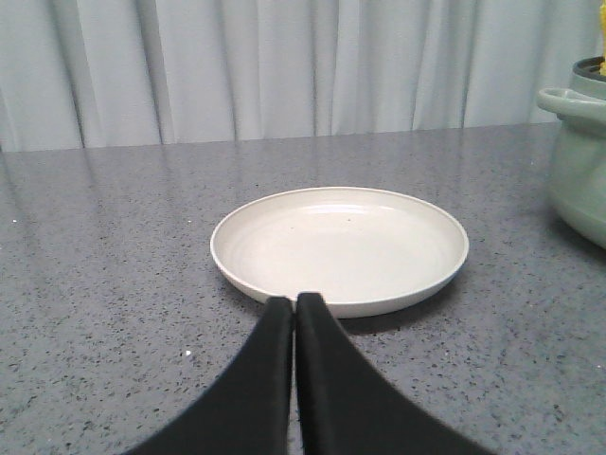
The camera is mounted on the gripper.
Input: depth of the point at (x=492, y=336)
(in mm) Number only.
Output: 291
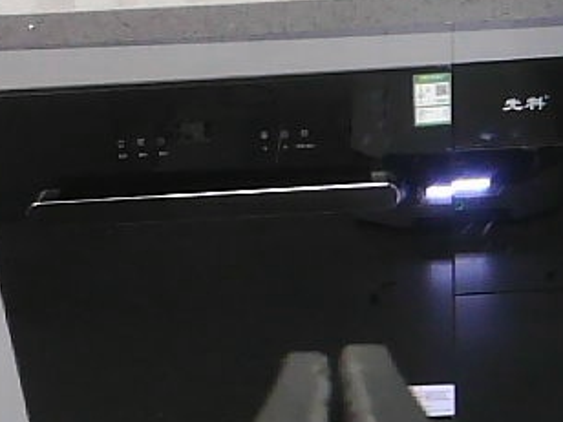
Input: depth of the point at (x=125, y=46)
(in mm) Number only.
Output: 1057
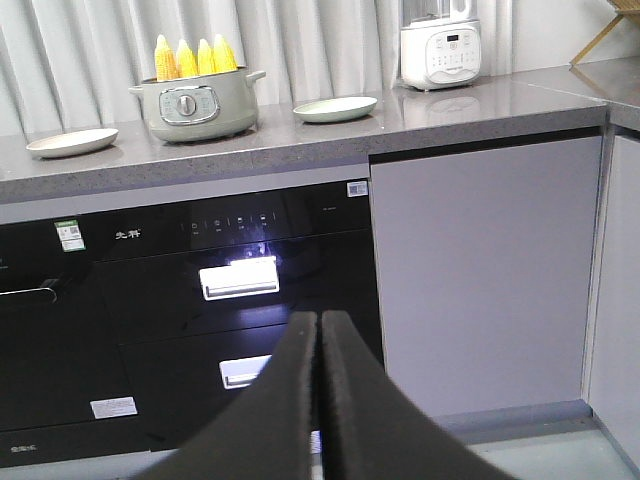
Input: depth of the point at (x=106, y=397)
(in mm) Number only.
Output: 1176
